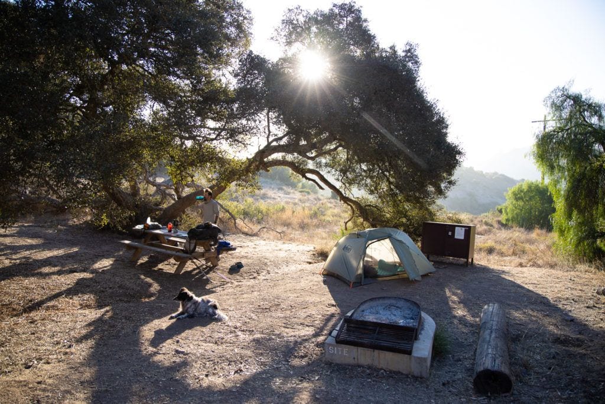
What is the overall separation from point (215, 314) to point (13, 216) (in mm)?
3627

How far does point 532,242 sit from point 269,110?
17.4 meters

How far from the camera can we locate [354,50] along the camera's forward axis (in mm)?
11648

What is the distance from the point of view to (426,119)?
38.0 ft

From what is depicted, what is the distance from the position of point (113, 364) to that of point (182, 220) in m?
10.2

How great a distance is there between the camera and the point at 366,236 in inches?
383

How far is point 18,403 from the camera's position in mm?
3871

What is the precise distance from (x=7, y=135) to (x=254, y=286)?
5233 millimetres

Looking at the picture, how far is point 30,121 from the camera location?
6086 mm

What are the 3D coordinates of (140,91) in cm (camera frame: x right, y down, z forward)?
(-349, -239, 856)

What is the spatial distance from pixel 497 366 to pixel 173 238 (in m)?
7.29

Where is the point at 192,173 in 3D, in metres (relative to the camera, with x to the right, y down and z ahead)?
(-2.72, -0.71, 9.77)

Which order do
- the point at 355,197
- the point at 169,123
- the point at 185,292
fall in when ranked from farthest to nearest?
the point at 355,197
the point at 169,123
the point at 185,292

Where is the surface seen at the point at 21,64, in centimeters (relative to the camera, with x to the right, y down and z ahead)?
(-458, -224, 646)

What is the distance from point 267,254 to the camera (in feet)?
40.9

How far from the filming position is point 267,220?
24172 mm

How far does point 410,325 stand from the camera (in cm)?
524

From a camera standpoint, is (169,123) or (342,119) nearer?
(169,123)

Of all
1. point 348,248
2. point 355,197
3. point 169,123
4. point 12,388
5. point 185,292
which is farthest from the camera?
point 355,197

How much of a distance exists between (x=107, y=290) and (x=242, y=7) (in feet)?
24.5

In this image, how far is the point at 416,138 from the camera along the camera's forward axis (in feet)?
34.5

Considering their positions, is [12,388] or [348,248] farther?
[348,248]
